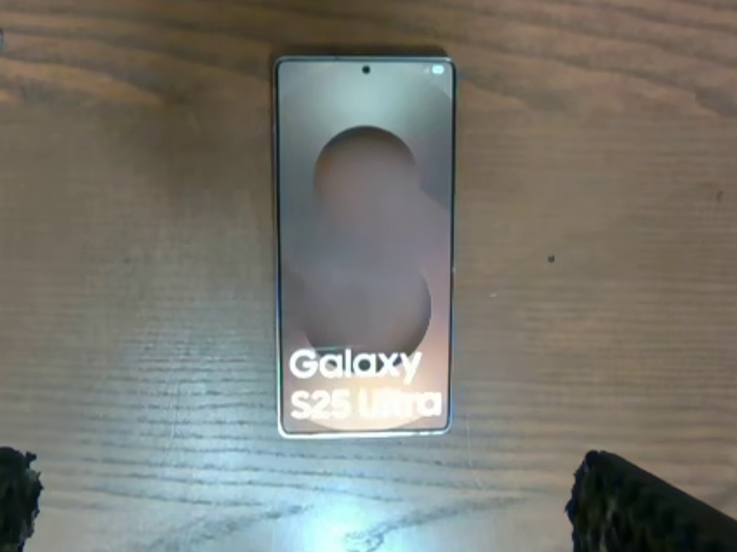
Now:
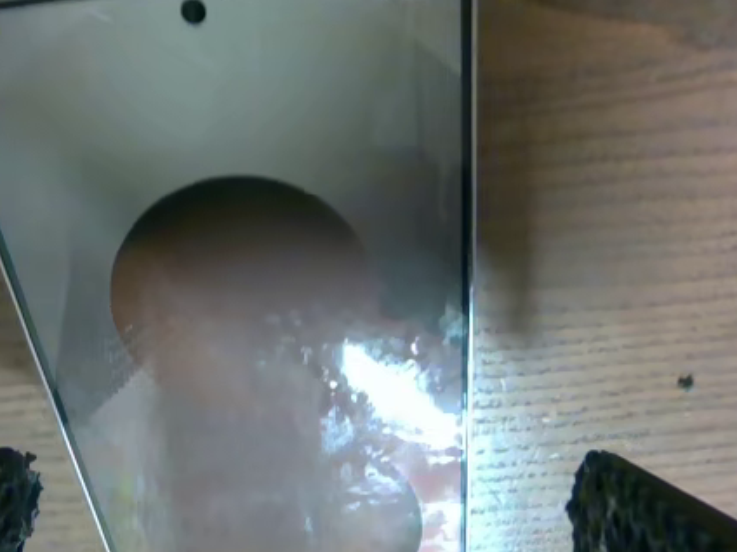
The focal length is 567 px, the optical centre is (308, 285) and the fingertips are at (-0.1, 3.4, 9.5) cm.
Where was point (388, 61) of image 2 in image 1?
[428, 93]
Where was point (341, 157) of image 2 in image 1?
[409, 124]
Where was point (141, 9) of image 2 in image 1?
[349, 67]
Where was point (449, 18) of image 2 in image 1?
[449, 82]
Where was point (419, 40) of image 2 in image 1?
[439, 88]
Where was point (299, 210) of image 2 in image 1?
[391, 142]
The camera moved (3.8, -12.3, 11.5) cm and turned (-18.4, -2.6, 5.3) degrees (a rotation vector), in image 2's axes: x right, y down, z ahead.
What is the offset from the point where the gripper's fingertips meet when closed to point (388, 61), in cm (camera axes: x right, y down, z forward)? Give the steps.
Match in image 1: (428, 93)
Lens distortion: small
Without the rotation = (428, 93) rotated by (18.4, 2.6, -5.3) degrees = (450, -163)
Parallax in y = -163 - 61 = -224 px
Pixels from centre = -163 - 285 = -448 px
Depth = (focal length · move down - pixels from centre · move ahead) / parallax = (567 · (-12.3) - (-448) · 11.5) / (-224) = (-6974.1 - (-5152)) / (-224) = -1822.1 / (-224) = 8.1 cm
Right of the camera = (x - centre x) · depth / focal length = (388 - 308) · 8.1 / 567 = 1.1 cm
Down from the camera = (y - centre y) · depth / focal length = (61 - 285) · 8.1 / 567 = -3.2 cm
From the fingertips = (right, down, depth) - fingertips = (1.1, -3.2, 8.1) - (-0.1, 3.4, 9.5) = (1.2, -6.6, -1.4) cm
Is that point where the fingertips would close? no
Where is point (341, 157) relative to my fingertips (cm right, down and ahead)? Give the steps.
Match in image 1: (409, 124)
Lens distortion: small
Without the rotation = (409, 124) rotated by (18.4, 2.6, -5.3) degrees = (428, -116)
Parallax in y = -116 - 157 = -273 px
Pixels from centre = -116 - 285 = -401 px
Depth = (focal length · move down - pixels from centre · move ahead) / parallax = (567 · (-12.3) - (-401) · 11.5) / (-273) = (-6974.1 - (-4611.5)) / (-273) = -2362.6 / (-273) = 8.7 cm
Right of the camera = (x - centre x) · depth / focal length = (341 - 308) · 8.7 / 567 = 0.5 cm
Down from the camera = (y - centre y) · depth / focal length = (157 - 285) · 8.7 / 567 = -2.0 cm
From the fingertips = (right, down, depth) - fingertips = (0.5, -2.0, 8.7) - (-0.1, 3.4, 9.5) = (0.6, -5.4, -0.8) cm
Is that point where the fingertips would close? no
